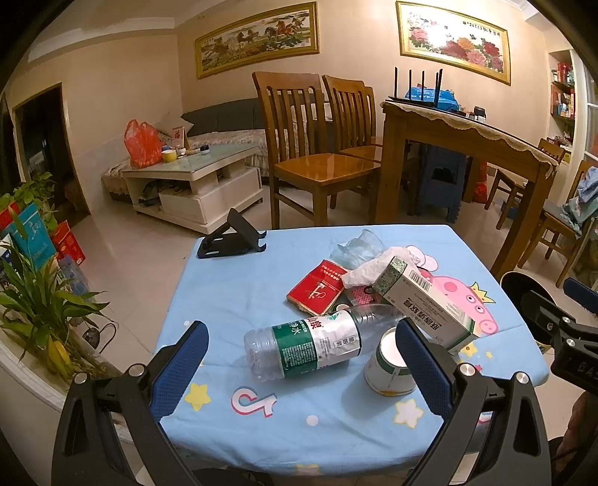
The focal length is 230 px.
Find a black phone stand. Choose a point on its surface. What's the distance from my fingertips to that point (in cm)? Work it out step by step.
Where the fingertips would meet: at (300, 318), depth ≈ 13.1 cm
Black phone stand: at (219, 243), depth ≈ 47.8 cm
Forward = object depth - fingertip depth = 47.8 - 13.1 = 34.7 cm
Right of the fingertips ≈ -17.7 cm
Down from the fingertips ≈ -6.6 cm
Distance = sqrt(forward^2 + right^2 + down^2) = sqrt(34.7^2 + (-17.7)^2 + (-6.6)^2) = 39.5 cm
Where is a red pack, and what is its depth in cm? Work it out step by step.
Location: (316, 292)
Edge pixels: (305, 276), (336, 299)
Apparent size = sqrt((336 - 305)^2 + (299 - 276)^2) = 39 px
Physical size ≈ 6.3 cm
Distance from the camera = focal length * physical size / apparent size = 230 * 6.3 / 39 = 37.2 cm
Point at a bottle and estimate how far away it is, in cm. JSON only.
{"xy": [293, 348], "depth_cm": 22.9}
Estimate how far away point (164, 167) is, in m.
1.25
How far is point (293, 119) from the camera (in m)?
1.11
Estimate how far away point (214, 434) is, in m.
0.20
